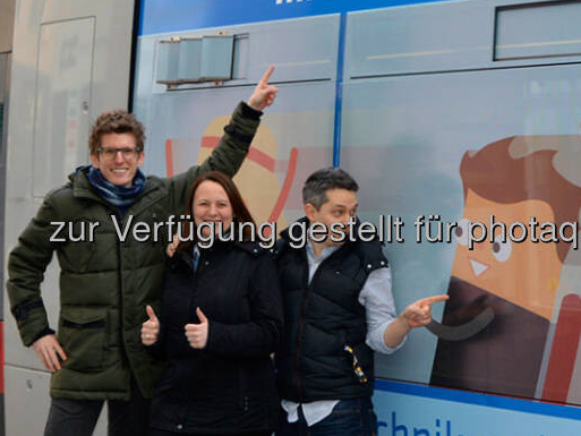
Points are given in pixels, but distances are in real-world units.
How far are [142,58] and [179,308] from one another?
67.9 inches

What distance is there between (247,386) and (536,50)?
4.92 feet

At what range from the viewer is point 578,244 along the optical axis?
4.67m

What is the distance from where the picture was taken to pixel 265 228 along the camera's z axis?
5.65 metres

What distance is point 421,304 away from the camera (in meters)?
4.90

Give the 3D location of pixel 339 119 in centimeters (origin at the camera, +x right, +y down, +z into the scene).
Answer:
(18, -36, 559)

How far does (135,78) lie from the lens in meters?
6.67

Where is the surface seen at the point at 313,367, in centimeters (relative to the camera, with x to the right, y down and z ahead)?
(8, 50, 515)

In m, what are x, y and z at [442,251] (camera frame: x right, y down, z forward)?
(0.52, 0.12, 5.16)

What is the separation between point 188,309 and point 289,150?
0.89 metres

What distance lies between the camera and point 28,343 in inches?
219

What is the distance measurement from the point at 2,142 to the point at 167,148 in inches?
55.6

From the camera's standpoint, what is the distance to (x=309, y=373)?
5.15m

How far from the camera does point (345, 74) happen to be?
5.56 meters

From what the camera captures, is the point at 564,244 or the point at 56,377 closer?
the point at 564,244

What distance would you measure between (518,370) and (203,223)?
118cm

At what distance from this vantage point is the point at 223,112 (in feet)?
20.1

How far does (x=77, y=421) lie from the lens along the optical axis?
5666 mm

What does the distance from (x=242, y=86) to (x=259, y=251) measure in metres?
1.02

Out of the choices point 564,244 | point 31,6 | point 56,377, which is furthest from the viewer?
point 31,6

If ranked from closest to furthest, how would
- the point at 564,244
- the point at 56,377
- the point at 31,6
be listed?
the point at 564,244 < the point at 56,377 < the point at 31,6

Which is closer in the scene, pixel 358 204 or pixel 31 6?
pixel 358 204
